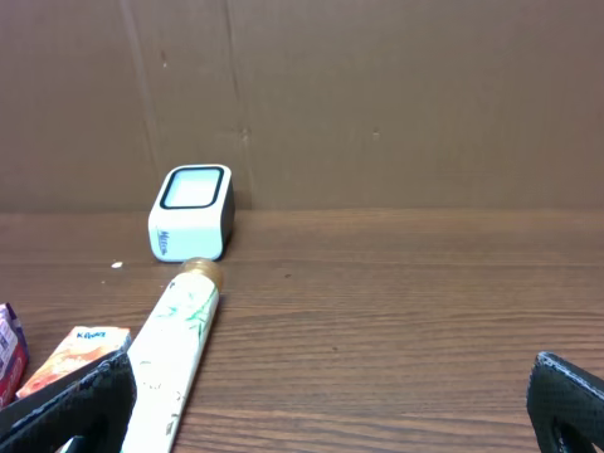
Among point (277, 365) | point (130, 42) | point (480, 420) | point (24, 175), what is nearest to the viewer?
point (480, 420)

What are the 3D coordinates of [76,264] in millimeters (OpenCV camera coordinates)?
(-291, 50, 546)

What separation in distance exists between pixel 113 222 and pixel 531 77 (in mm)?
648

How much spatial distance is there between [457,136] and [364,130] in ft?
0.437

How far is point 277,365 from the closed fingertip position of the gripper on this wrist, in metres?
0.272

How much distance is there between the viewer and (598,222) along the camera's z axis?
1.755ft

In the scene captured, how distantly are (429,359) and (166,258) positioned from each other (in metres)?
0.340

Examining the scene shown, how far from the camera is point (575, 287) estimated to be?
1.346 ft

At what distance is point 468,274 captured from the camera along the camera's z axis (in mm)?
449

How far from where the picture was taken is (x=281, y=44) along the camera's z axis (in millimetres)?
553

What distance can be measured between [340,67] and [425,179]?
205 millimetres

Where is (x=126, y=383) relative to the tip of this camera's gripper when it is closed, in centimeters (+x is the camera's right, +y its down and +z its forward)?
(-4.6, 0.1, 0.0)

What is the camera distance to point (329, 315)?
406 millimetres

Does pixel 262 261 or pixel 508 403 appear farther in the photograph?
pixel 262 261

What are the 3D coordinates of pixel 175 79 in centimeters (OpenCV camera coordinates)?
(-18.0, -21.1, 59.6)

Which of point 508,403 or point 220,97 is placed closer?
point 508,403

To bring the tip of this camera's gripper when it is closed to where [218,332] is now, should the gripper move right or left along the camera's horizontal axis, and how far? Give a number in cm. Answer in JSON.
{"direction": "left", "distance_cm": 8.5}

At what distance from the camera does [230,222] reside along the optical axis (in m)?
0.568

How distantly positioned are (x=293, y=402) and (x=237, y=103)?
431 millimetres

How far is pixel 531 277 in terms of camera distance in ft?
1.421

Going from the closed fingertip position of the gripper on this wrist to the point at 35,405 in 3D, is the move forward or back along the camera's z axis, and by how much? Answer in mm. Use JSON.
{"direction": "back", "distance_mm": 25}

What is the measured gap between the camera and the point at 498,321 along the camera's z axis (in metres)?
0.375

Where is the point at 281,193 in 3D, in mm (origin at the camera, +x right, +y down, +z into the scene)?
(-31, -53, 651)

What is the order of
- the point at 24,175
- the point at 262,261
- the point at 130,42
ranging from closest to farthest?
the point at 262,261 → the point at 130,42 → the point at 24,175

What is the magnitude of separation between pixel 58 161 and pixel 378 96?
521mm

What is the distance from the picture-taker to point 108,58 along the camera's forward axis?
1.959ft

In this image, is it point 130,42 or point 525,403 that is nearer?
point 525,403
